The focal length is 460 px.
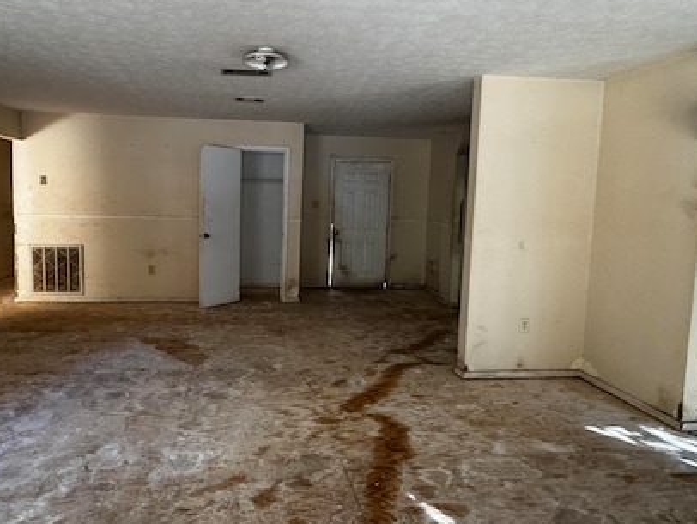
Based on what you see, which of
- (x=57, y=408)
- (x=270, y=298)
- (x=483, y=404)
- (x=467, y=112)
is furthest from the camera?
(x=270, y=298)

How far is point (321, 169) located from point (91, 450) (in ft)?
17.3

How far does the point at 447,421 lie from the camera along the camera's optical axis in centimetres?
317

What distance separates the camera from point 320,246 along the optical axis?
715 centimetres

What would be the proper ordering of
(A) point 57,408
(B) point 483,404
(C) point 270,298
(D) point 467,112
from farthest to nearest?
(C) point 270,298
(D) point 467,112
(B) point 483,404
(A) point 57,408

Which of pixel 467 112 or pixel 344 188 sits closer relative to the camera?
pixel 467 112

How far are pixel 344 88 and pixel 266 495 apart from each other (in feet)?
10.5

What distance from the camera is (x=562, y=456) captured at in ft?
9.46

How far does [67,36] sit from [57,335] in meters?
2.93

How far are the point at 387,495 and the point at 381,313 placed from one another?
361 cm

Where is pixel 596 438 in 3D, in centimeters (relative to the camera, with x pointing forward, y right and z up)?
(314, 146, -106)

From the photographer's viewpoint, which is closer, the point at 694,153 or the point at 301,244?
the point at 694,153

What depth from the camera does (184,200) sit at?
5.74 meters

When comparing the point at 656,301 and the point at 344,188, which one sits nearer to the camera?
the point at 656,301

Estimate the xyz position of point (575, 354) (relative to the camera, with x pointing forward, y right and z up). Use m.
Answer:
(4.22, 1.83, -0.75)

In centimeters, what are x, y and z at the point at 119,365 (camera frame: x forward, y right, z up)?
(364, -192, -85)

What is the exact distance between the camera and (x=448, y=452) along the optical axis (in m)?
2.79

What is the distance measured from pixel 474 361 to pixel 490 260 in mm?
831

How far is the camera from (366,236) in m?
7.30

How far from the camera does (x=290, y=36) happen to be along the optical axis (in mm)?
2638

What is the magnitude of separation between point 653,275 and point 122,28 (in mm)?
3827

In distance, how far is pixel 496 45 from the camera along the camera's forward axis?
293cm

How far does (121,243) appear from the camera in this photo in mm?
5569
